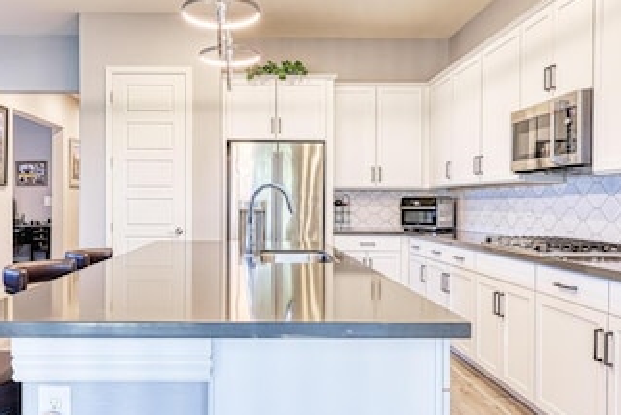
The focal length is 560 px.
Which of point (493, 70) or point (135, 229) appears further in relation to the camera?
point (135, 229)

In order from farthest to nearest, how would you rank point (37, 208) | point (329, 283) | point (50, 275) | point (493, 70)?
1. point (37, 208)
2. point (493, 70)
3. point (50, 275)
4. point (329, 283)

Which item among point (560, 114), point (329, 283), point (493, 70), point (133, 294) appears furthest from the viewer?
point (493, 70)

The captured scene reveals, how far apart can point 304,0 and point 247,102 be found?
970 millimetres

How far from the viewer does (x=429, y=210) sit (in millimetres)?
5358

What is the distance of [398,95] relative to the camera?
5.26 m

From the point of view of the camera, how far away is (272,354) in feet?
3.89

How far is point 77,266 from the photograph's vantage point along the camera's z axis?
2717 millimetres

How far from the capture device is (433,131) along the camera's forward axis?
16.9 ft

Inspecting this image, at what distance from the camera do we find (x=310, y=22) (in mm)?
5121

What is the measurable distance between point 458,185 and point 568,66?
66.3 inches

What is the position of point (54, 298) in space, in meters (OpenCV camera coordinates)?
(-0.64, 0.23, 1.33)

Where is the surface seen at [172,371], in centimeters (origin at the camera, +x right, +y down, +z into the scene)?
(-30, 35, 117)

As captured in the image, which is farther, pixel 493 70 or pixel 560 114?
pixel 493 70

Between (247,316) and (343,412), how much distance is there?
0.96 ft

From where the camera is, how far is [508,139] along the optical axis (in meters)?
3.78

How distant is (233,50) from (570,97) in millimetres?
1831

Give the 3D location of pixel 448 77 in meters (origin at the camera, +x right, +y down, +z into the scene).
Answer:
(1.14, -1.08, 4.79)

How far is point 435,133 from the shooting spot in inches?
201

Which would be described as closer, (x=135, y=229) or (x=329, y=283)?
(x=329, y=283)

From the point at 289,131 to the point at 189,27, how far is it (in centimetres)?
129

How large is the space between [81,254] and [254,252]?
3.41ft

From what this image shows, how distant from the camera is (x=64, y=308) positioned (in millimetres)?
1205
